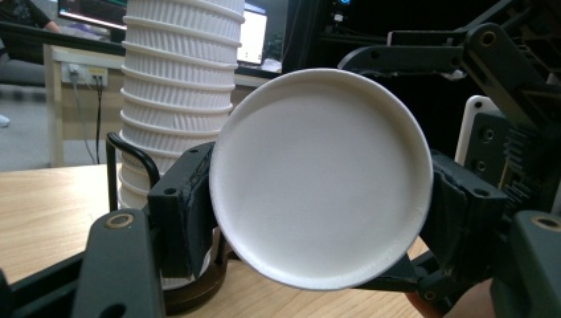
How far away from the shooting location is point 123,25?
5.176 ft

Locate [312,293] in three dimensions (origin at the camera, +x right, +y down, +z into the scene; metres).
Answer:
(0.032, 0.129, 0.272)

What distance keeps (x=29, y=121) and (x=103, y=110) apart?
60.30 inches

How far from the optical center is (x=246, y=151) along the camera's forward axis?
91mm

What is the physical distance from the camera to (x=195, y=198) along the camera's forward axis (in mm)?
80

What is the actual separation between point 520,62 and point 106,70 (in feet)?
4.972

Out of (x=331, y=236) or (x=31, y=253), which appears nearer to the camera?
(x=331, y=236)

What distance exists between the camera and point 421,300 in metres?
0.133

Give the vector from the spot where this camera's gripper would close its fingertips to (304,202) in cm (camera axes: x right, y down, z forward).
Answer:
(-0.3, 0.7, -2.3)

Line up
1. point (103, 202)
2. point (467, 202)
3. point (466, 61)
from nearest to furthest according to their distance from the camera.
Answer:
point (467, 202) → point (466, 61) → point (103, 202)

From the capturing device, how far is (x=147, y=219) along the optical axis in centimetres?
7.2

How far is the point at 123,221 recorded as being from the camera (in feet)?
0.228

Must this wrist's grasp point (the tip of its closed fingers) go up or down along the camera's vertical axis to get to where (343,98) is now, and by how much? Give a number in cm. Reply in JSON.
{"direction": "up", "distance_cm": 2.5}

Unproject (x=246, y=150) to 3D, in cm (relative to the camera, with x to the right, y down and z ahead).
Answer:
(-1.0, -0.2, 9.1)

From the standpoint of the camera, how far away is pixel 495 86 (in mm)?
106

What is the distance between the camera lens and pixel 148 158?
0.597 feet

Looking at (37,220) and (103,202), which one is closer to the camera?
(37,220)

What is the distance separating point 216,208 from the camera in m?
0.084

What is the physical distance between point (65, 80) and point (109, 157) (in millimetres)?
1298

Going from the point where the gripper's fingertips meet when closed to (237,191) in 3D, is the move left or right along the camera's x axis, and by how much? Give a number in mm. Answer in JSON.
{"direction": "left", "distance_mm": 24}

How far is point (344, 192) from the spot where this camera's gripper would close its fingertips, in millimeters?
26

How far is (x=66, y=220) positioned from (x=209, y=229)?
11.43 inches

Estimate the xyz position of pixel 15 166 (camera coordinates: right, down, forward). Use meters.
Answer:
(-1.484, 0.045, 1.598)

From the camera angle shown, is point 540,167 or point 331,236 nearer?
point 331,236

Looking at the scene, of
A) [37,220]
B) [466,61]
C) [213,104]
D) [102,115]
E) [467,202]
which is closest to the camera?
[467,202]

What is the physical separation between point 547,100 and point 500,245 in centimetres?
6.9
